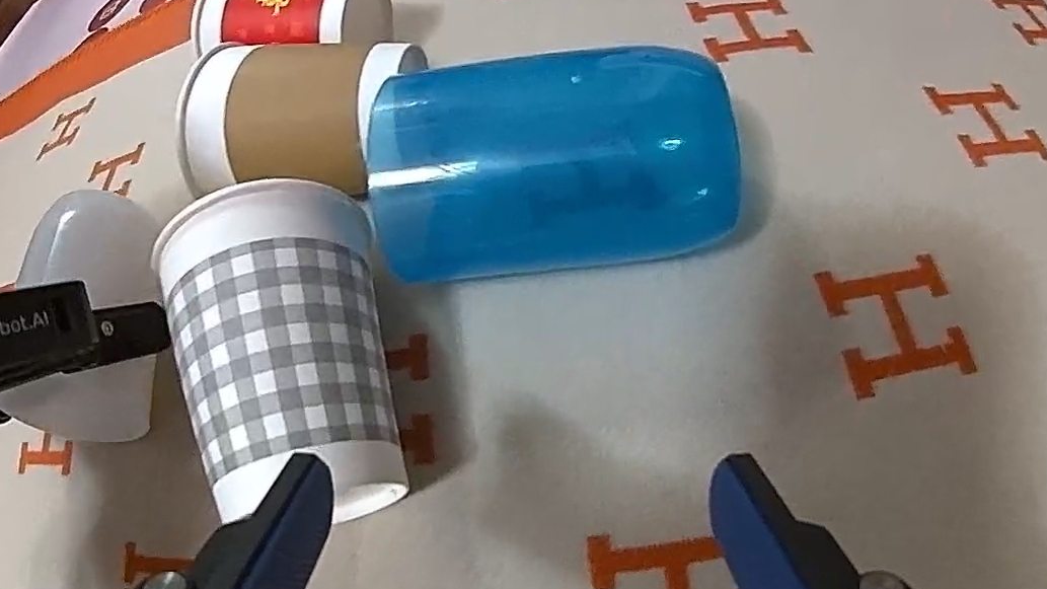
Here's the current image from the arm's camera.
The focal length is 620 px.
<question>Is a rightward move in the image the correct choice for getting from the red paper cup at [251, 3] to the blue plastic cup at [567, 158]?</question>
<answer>Yes</answer>
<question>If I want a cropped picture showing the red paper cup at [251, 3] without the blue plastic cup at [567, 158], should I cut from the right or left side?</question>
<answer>Right</answer>
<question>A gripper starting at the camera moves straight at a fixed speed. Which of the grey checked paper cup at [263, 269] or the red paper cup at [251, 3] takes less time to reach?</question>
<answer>The grey checked paper cup</answer>
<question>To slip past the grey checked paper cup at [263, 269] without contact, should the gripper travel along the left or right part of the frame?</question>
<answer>Right</answer>
